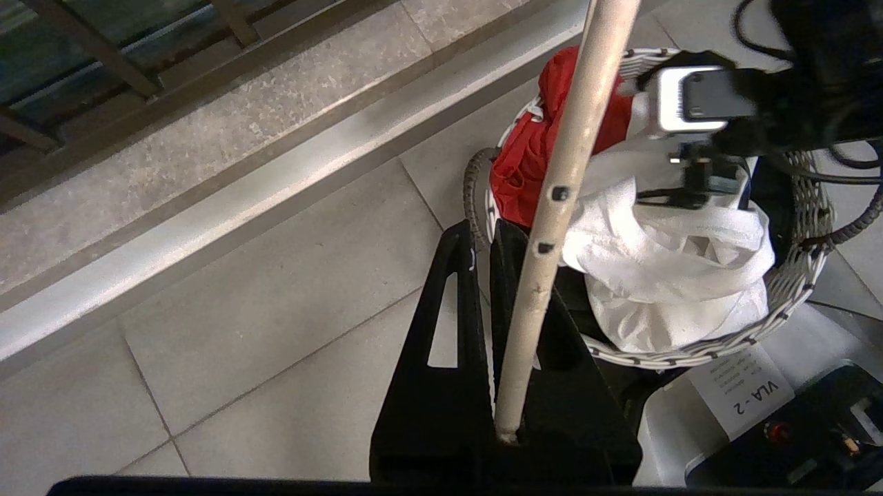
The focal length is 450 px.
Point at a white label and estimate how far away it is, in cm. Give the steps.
Pixel: (737, 388)
Edge pixels: (708, 407), (774, 364)
Apparent span = sqrt((774 - 708)^2 + (407 - 364)^2) = 79 px
Actual span ≈ 9.9 cm
Distance = focal length * actual span / apparent span = 450 * 9.9 / 79 = 56.4 cm
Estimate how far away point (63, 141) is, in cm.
51.3
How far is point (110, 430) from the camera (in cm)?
78.3
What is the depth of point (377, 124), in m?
0.738
